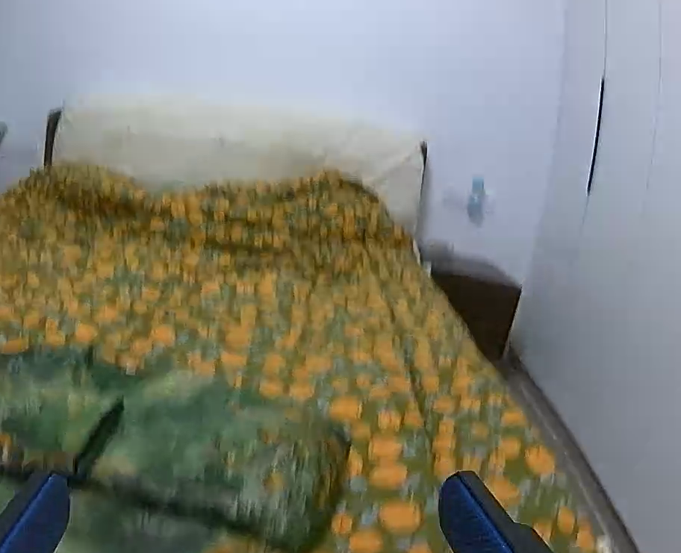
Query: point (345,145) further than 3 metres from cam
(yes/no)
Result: No
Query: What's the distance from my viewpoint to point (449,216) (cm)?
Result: 220 centimetres
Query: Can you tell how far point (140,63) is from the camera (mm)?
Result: 1920 millimetres
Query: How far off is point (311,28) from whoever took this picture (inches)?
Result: 76 inches
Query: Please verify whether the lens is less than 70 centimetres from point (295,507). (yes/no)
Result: Yes
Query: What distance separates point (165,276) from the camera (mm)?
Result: 1122 millimetres
